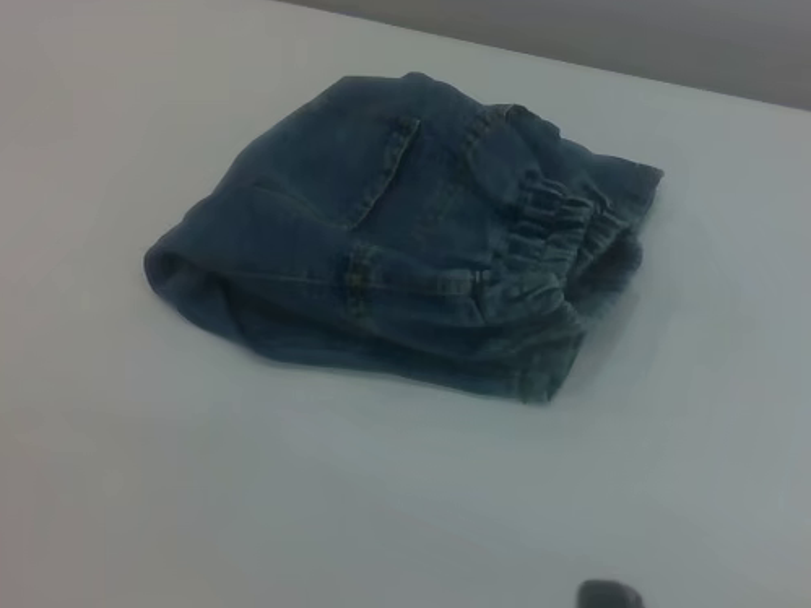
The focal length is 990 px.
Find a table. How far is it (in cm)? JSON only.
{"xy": [294, 555], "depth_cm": 50.3}
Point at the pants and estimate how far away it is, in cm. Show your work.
Location: (374, 246)
Edge pixels: (224, 177), (611, 302)
Apparent size = sqrt((611 - 224)^2 + (302 - 177)^2) = 407 px
Real size ≈ 25.3 cm
Distance = focal length * real size / apparent size = 990 * 25.3 / 407 = 61.5 cm
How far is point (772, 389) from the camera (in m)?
0.571
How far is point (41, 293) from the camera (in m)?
0.624
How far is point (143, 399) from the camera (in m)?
0.569
